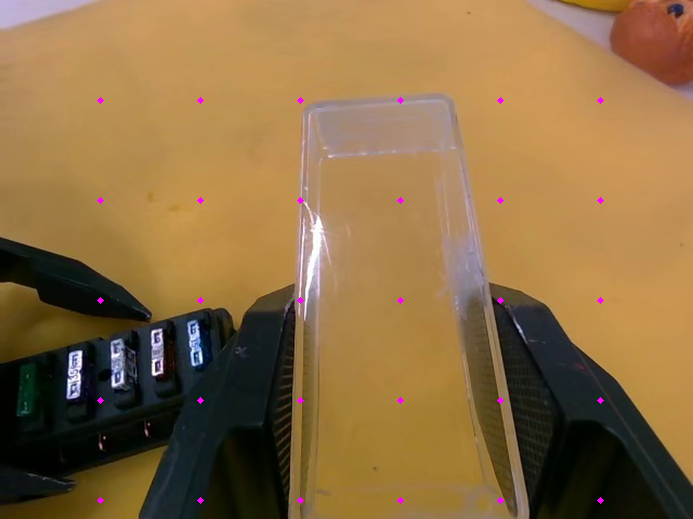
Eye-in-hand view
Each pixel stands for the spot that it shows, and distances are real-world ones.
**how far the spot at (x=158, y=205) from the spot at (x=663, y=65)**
38.8 cm.

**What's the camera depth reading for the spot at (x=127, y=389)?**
15.0 cm.

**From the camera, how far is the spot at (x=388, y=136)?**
11.0 cm.

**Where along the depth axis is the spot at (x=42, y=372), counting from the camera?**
15.4 cm.

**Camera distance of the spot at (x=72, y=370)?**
15.3 cm.

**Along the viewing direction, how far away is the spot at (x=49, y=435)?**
14.4 cm.

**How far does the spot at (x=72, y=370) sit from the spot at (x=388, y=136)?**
14.0 cm.

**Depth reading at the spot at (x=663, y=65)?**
33.0 cm.

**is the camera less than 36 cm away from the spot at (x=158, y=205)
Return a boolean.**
True

